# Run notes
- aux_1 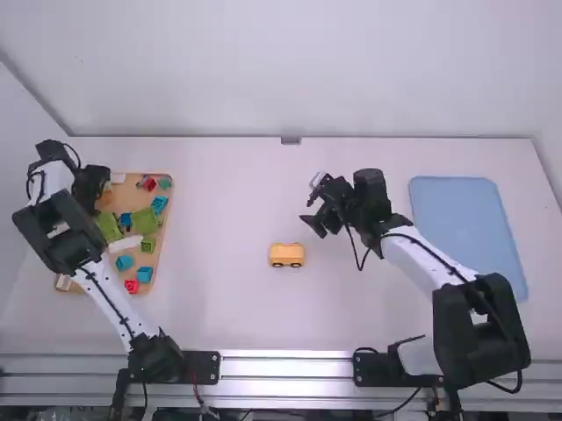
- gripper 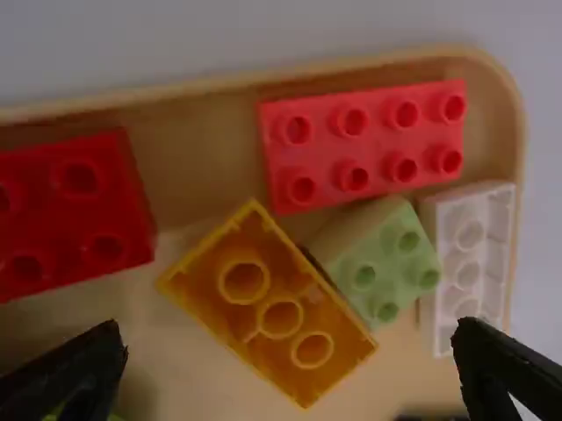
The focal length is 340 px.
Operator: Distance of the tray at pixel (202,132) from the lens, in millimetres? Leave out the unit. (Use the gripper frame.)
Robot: 97
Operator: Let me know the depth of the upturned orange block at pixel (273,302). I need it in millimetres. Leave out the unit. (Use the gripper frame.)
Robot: 94
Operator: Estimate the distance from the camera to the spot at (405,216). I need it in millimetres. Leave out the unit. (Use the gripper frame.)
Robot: 105
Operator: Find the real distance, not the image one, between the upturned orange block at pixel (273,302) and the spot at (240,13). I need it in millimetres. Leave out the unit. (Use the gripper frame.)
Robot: 80
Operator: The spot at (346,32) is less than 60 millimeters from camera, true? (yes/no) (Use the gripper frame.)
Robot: no
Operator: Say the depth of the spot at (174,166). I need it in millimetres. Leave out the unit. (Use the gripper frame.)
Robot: 98
